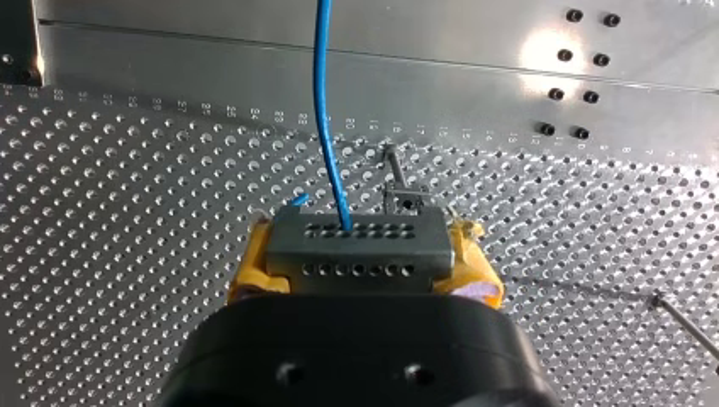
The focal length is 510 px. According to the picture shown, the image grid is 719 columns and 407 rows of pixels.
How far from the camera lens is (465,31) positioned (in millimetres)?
412

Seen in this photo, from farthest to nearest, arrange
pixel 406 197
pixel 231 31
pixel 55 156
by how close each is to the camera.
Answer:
1. pixel 55 156
2. pixel 231 31
3. pixel 406 197

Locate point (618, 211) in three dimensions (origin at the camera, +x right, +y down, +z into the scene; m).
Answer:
(0.236, -0.006, 0.471)

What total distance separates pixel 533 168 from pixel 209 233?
0.300 metres

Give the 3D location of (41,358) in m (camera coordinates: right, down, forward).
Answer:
(-0.328, 0.144, 0.524)

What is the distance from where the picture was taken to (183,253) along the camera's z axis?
483 mm

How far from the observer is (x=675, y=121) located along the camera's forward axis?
0.441 metres

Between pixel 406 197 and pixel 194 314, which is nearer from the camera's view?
pixel 406 197

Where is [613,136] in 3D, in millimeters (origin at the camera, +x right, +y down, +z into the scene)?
(219, -71, 446)

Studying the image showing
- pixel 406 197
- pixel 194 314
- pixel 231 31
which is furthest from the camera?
pixel 194 314

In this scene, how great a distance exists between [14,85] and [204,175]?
166 millimetres

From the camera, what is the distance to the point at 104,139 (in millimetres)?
440

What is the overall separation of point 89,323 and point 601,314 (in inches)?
20.08

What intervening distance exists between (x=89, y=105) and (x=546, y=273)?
438 millimetres

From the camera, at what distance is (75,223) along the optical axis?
469mm

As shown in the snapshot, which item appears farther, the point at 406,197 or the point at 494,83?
the point at 494,83

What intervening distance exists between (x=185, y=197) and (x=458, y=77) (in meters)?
0.261

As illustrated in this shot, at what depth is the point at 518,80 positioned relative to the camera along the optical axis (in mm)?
427

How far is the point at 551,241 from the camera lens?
0.482 metres

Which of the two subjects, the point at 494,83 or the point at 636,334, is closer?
the point at 494,83

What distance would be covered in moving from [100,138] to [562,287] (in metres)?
0.445

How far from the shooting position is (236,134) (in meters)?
0.441

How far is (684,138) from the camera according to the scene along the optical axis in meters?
0.447
